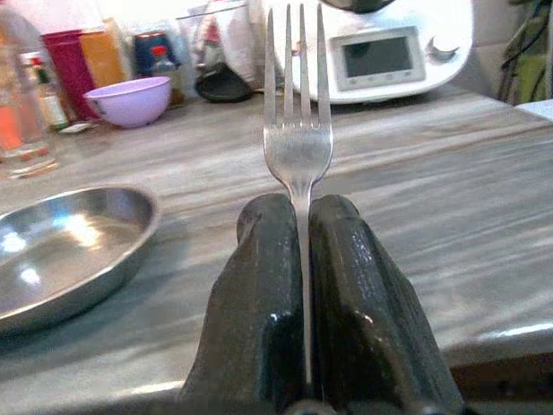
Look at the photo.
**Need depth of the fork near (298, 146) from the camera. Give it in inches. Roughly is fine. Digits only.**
5

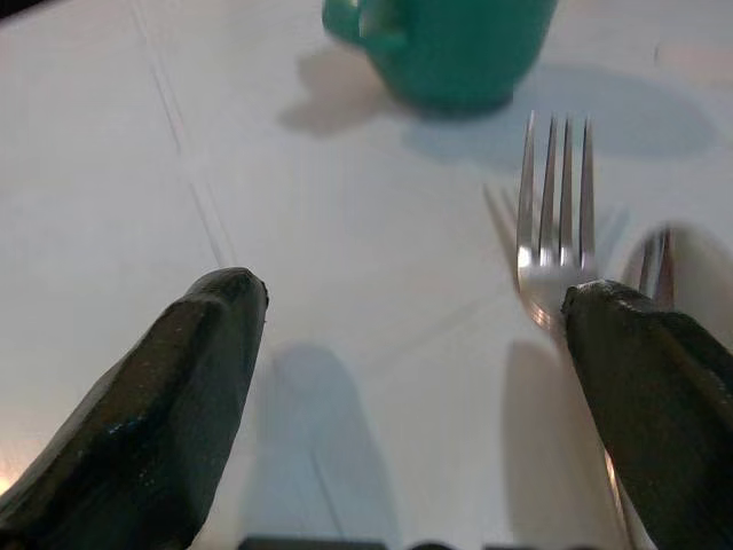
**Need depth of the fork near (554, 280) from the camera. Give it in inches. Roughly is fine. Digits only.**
5

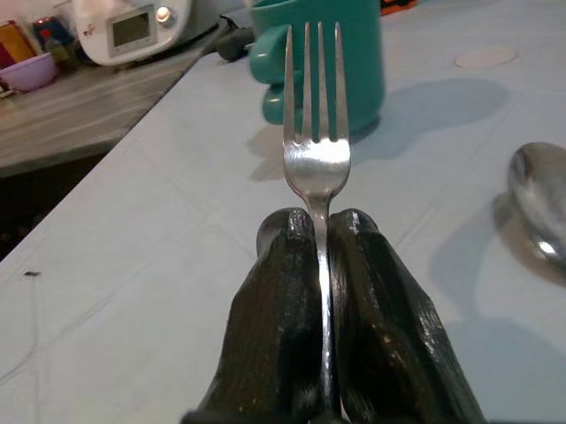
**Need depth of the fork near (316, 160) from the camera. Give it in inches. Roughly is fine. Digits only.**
5

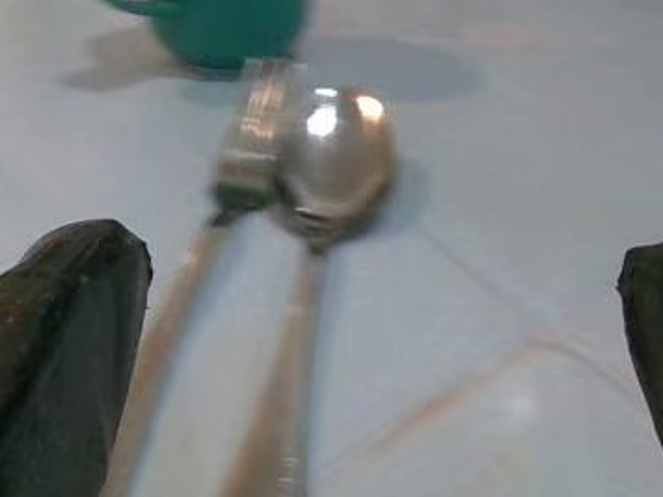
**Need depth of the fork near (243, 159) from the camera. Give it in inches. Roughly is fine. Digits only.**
9

